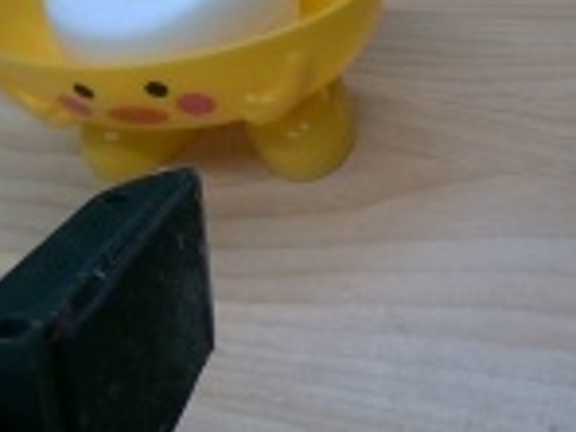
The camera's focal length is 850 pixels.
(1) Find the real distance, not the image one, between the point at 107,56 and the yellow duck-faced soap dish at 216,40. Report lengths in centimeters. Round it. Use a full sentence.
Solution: The point at 107,56 and the yellow duck-faced soap dish at 216,40 are 3 centimeters apart.
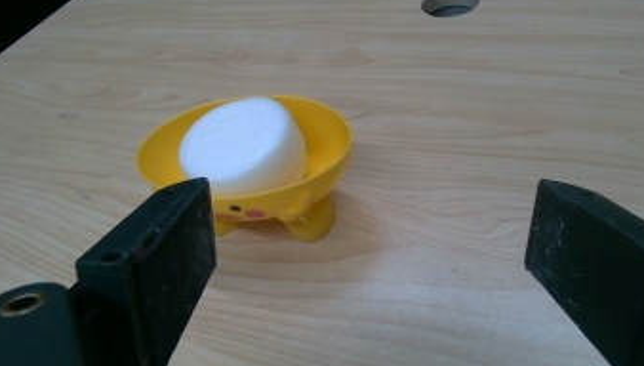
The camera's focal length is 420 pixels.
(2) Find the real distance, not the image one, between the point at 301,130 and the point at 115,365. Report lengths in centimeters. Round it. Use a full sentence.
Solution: The point at 301,130 and the point at 115,365 are 18 centimeters apart.
